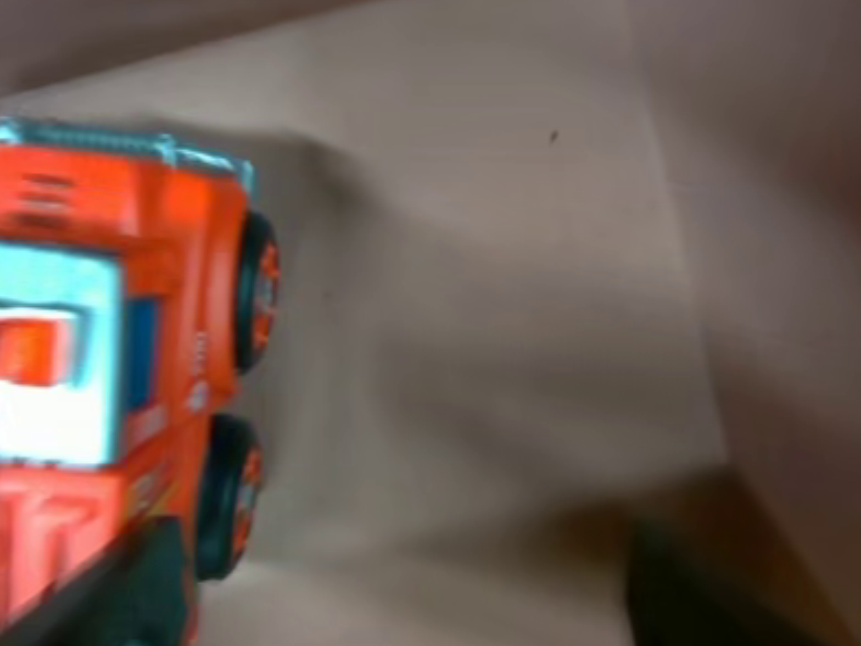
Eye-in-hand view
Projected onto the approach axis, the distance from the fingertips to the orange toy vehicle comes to 1 centimetre.
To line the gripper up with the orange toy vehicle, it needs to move 5 centimetres left.
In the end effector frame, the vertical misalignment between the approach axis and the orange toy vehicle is 3 centimetres up.
